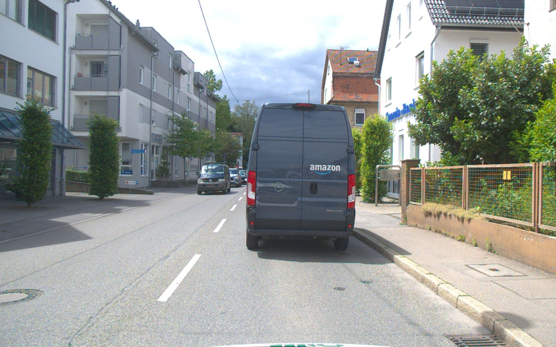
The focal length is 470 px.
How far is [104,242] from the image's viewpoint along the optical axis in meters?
10.1

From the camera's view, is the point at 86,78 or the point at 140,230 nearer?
the point at 140,230

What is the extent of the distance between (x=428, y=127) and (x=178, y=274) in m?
8.05

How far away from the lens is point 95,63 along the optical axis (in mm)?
35954

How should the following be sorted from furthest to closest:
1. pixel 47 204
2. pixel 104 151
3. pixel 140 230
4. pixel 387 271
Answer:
pixel 104 151 > pixel 47 204 > pixel 140 230 > pixel 387 271

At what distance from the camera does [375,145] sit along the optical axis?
21.2 meters

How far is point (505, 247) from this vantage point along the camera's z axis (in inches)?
309

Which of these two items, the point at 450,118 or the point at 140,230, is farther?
the point at 140,230

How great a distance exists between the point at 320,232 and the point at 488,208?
3.28 metres

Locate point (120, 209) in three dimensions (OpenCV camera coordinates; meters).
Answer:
(-6.34, 1.45, 18.36)

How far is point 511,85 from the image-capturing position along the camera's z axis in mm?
9736

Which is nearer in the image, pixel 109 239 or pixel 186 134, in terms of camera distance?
pixel 109 239

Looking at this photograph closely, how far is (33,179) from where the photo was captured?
17.2 m

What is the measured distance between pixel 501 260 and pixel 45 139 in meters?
15.7

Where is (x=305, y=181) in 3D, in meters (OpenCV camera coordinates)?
(0.41, 0.19, 8.26)

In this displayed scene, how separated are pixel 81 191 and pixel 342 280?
1048 inches

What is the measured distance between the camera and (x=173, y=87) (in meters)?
45.7

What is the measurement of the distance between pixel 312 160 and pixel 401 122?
16.9 m

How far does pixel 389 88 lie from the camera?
27223 millimetres

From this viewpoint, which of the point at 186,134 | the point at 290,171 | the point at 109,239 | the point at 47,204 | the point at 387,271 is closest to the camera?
the point at 387,271

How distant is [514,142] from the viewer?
9345 mm

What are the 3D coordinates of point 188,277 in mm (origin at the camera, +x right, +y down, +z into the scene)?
(-1330, 1451, 6634)

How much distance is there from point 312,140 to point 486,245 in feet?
12.0
